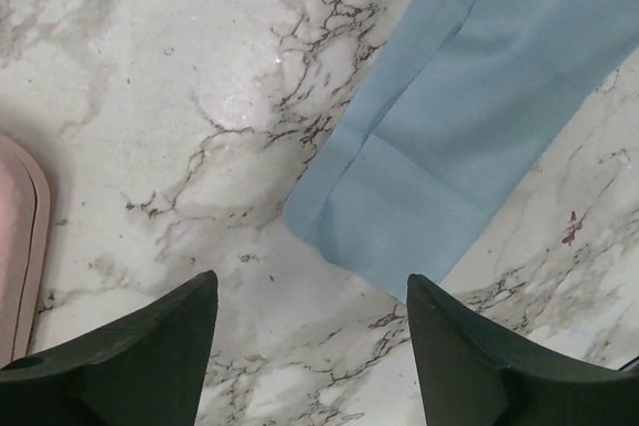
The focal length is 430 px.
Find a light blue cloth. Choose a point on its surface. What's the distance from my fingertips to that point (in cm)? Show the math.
Where the fingertips would meet: pixel (311, 284), depth: about 14.9 cm
Light blue cloth: pixel (500, 46), depth: about 15.2 cm
Forward = object depth - fingertip depth = 15.2 - 14.9 = 0.3 cm
Right of the fingertips: about 6.7 cm
Down from the fingertips: about -8.4 cm
Distance = sqrt(forward^2 + right^2 + down^2) = sqrt(0.3^2 + 6.7^2 + (-8.4)^2) = 10.7 cm
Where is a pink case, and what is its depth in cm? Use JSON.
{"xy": [12, 195], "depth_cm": 15.5}
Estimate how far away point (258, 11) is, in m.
0.151
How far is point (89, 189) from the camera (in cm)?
18.1
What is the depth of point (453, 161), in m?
0.169
